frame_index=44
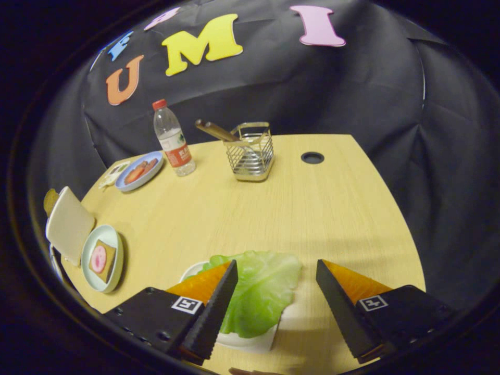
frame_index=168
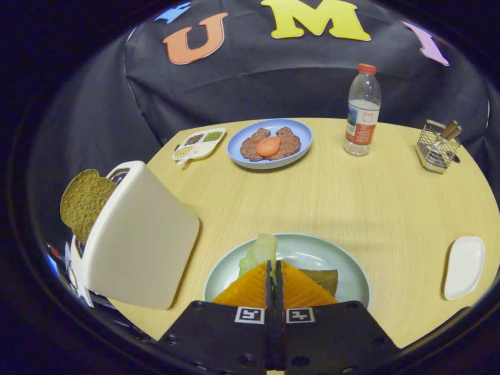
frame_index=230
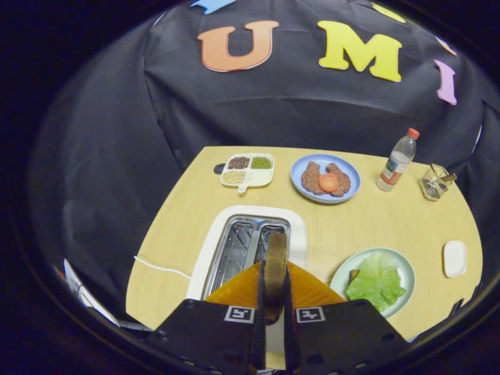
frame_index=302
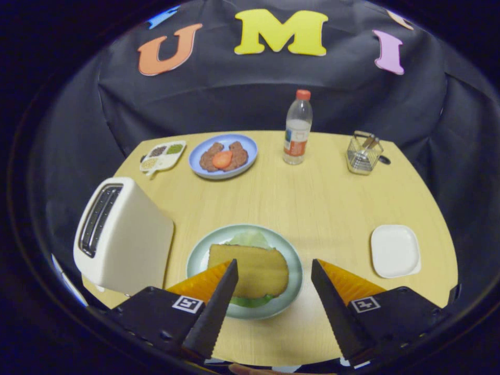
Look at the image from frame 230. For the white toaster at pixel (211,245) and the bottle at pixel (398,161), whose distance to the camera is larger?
the bottle

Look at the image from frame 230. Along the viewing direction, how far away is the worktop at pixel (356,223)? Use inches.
about 13.8 in

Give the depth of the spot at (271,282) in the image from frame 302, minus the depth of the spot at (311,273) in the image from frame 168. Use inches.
2.7 in

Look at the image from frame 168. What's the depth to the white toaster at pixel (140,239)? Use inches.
about 6.6 in

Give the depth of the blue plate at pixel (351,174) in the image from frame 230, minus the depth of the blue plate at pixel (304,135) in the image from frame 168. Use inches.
2.6 in

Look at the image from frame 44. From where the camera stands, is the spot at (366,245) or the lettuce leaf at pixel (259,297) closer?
the lettuce leaf at pixel (259,297)

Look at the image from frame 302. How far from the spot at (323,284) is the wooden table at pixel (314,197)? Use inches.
about 12.3 in

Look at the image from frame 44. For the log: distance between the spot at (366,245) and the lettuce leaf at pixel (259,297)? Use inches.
about 6.5 in

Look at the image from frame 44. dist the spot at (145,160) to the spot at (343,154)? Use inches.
about 27.4 in

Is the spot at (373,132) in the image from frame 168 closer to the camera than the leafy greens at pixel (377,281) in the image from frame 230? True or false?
false

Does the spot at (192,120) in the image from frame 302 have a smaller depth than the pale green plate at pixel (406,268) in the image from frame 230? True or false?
false

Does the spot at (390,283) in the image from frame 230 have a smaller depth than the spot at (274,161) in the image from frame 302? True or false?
true

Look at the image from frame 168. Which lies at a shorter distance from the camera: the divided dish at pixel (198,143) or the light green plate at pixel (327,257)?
the light green plate

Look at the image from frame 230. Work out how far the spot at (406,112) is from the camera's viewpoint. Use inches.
about 16.3 in

